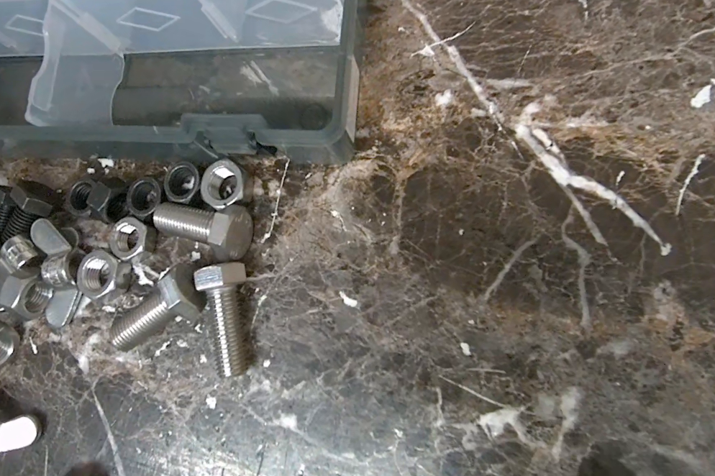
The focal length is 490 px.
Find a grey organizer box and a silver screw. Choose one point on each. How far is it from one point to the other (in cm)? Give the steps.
Grey organizer box: pixel (205, 64), depth ≈ 27.7 cm
Silver screw: pixel (214, 280), depth ≈ 22.5 cm
Offset across the image ≈ 11.0 cm
Depth offset = 27.7 - 22.5 = 5.2 cm
Total distance = √(offset across the image² + depth offset²) = √(11.0² + 5.2²) = 12.2 cm
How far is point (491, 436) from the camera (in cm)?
20.7
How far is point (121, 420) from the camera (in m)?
0.247
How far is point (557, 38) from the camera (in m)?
0.236
